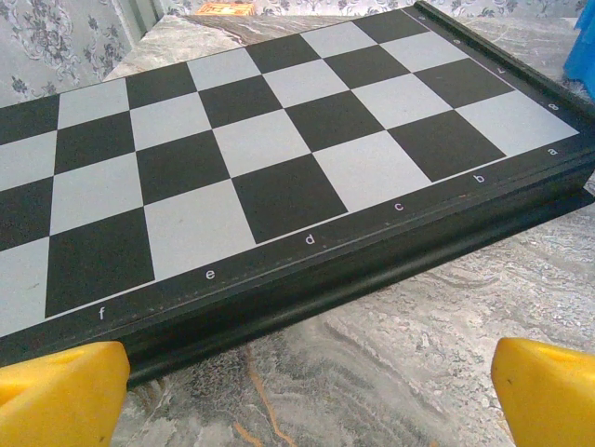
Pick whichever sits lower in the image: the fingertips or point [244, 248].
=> the fingertips
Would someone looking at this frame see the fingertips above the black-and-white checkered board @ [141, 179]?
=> no
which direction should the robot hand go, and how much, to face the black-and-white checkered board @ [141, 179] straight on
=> 78 mm to the left / 17 mm up
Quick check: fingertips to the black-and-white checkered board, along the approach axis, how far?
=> 93 mm
